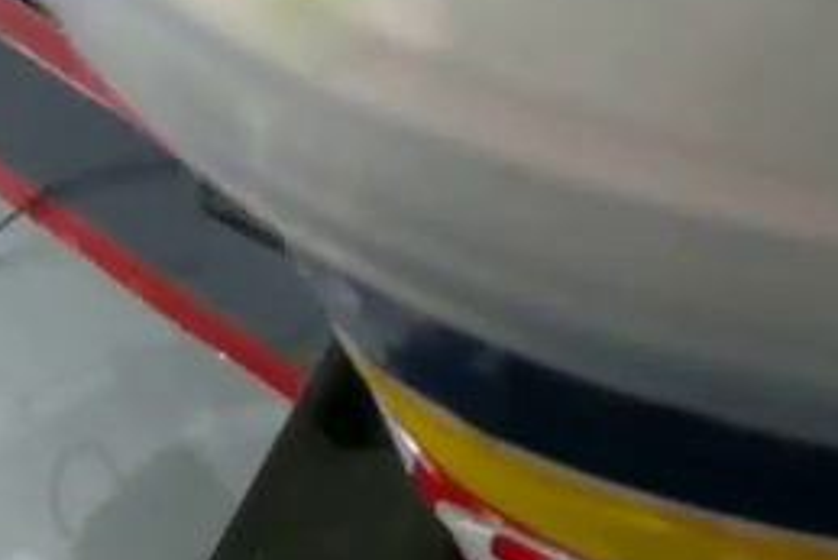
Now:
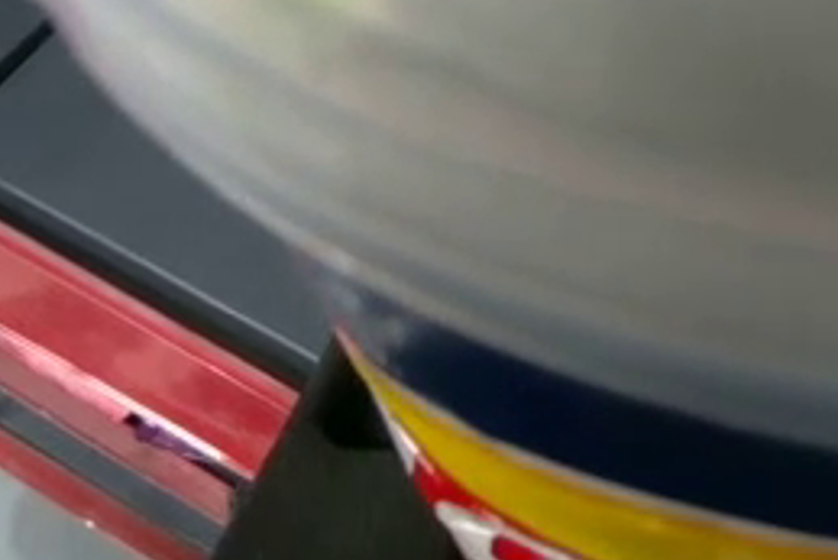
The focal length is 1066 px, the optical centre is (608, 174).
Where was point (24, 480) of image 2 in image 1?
[75, 251]
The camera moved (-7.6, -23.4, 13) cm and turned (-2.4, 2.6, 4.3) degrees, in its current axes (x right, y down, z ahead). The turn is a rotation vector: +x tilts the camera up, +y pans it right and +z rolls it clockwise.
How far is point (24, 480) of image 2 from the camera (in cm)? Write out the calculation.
In image 1: (75, 251)
Lens distortion: small
Without the rotation = (75, 251) rotated by (2.4, -2.6, -4.3) degrees = (21, 250)
Disparity in y = 250 - 480 = -230 px
Pixels from centre = 250 - 174 = 76 px
Depth = (focal length · move down - pixels from centre · move ahead) / disparity = (1066 · (-23.4) - 76 · 13) / (-230) = (-24944.4 - 988) / (-230) = -25932.4 / (-230) = 112.7 cm
